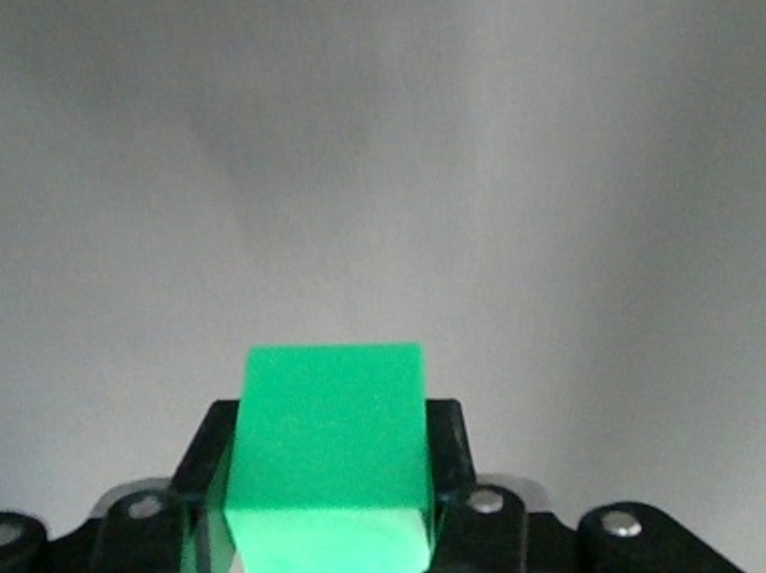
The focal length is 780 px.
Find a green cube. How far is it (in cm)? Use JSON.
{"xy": [328, 497], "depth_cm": 13.1}
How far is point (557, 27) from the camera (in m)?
0.23
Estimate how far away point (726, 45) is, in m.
0.23
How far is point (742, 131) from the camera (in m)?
0.26
